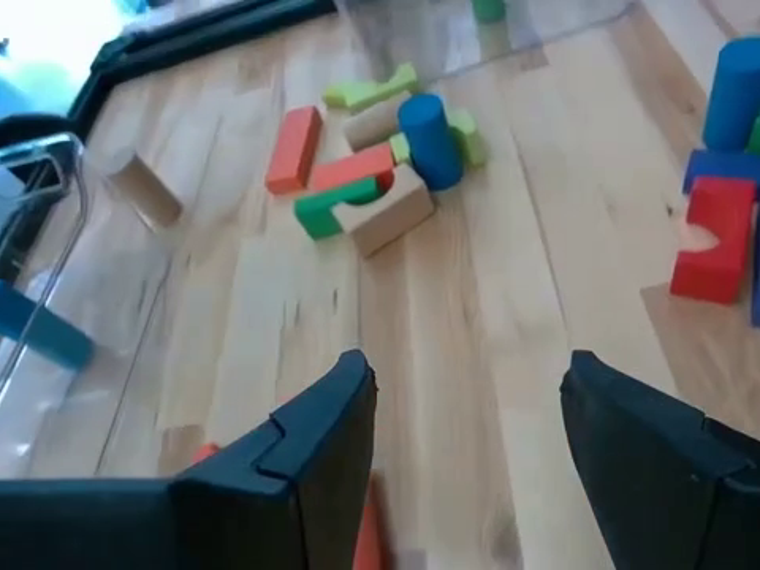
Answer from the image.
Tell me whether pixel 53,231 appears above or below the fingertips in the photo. Above.
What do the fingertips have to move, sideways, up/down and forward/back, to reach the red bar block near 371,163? Left by 1.8in, up by 0.6in and forward by 10.7in.
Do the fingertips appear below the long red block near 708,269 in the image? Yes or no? Yes.
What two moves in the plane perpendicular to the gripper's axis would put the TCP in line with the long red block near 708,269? Right by 5.1in and down by 0.8in.
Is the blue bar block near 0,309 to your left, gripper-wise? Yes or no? Yes.
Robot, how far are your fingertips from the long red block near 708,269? ~7.6in.
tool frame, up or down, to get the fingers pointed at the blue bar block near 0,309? Down.
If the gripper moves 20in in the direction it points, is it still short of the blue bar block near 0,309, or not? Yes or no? No.
